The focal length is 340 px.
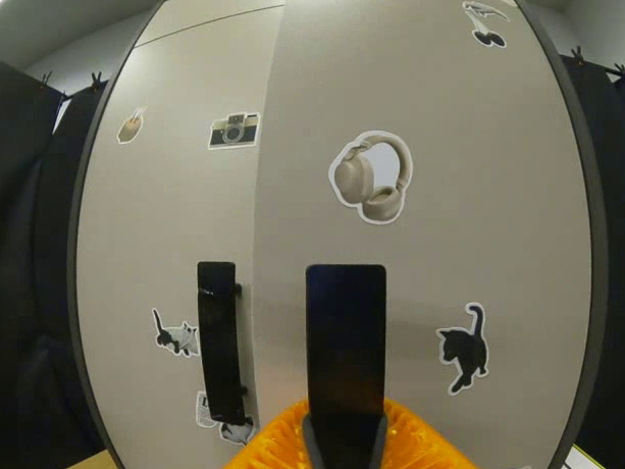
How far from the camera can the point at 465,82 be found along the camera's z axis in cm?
22.0

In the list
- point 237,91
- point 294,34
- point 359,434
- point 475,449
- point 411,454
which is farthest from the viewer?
point 237,91

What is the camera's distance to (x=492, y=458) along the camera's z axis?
0.592 ft

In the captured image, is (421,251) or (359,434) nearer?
(359,434)

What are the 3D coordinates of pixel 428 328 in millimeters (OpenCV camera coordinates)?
(78, 72, 202)

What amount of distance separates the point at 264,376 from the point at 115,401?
252mm

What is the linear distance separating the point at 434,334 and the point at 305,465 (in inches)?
5.90

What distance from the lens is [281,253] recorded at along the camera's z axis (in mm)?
207

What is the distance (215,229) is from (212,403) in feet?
0.541

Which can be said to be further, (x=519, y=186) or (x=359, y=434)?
(x=519, y=186)

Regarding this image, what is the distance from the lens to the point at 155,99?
32.2 centimetres

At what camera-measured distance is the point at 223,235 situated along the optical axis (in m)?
0.272

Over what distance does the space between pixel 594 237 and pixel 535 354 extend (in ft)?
0.387

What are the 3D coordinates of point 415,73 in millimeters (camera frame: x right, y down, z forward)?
(77, -146, 221)

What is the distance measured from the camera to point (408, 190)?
0.211 meters

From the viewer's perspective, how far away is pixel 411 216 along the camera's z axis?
209mm

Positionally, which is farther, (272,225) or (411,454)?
(272,225)

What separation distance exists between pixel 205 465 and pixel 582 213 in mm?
449

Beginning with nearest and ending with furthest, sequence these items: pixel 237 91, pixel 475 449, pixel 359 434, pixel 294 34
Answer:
1. pixel 359 434
2. pixel 475 449
3. pixel 294 34
4. pixel 237 91

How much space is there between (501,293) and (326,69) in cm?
23.0

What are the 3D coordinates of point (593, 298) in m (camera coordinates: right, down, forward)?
(0.220, 0.054, 0.182)

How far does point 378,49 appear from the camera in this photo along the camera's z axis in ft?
0.739

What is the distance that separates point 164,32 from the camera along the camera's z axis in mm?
357
